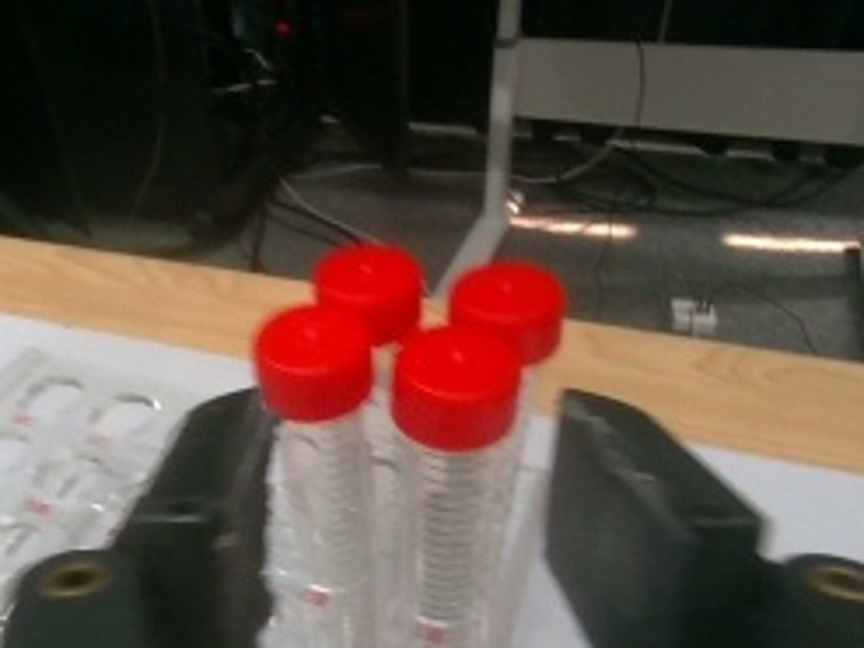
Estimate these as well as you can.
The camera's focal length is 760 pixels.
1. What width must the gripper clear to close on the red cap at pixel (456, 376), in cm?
1.9 cm.
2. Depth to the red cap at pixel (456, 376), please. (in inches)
4.7 in.
